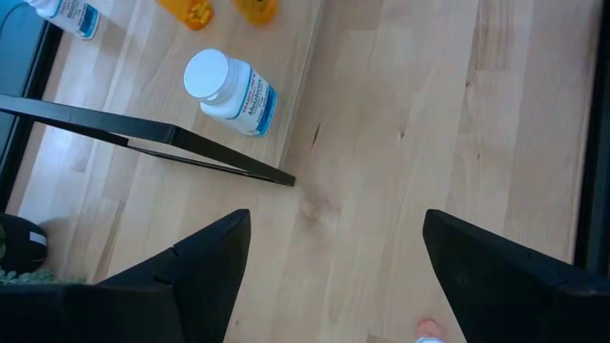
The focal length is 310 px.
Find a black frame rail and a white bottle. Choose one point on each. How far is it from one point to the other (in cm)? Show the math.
Black frame rail: pixel (98, 124), depth: about 18.2 cm
White bottle: pixel (235, 95), depth: about 24.2 cm
Gap across the image: about 7.5 cm
Depth gap = 24.2 - 18.2 = 6.0 cm
Straight-line distance = sqrt(gap across the image^2 + depth gap^2) = sqrt(7.5^2 + 6.0^2) = 9.6 cm
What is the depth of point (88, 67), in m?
0.474
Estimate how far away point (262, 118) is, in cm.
28.3
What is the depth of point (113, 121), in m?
0.178
